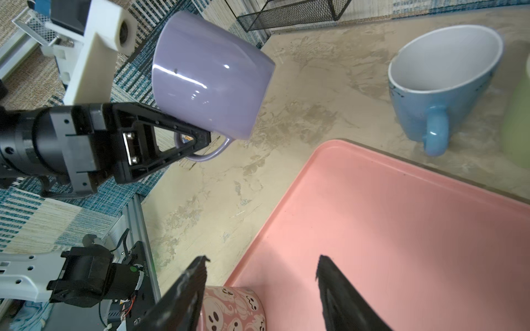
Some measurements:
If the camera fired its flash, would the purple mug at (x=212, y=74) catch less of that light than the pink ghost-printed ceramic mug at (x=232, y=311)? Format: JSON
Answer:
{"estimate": "no"}
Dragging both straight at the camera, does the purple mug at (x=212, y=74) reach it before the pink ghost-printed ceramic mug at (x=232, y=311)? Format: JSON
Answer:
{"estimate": "yes"}
